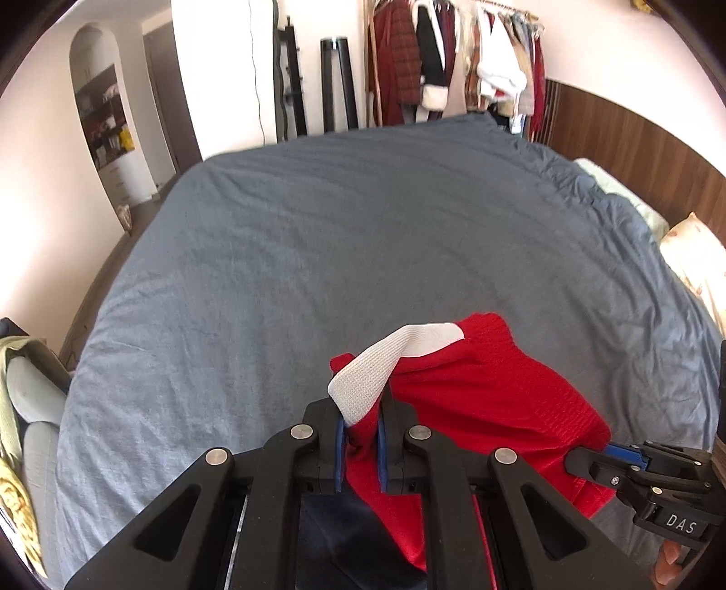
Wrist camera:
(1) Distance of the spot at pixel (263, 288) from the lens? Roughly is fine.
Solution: I'd say 18 inches.
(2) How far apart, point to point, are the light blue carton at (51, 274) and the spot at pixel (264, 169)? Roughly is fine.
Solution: I don't see the light blue carton anywhere in the frame.
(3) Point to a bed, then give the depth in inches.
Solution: (318, 254), 19 inches
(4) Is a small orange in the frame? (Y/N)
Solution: N
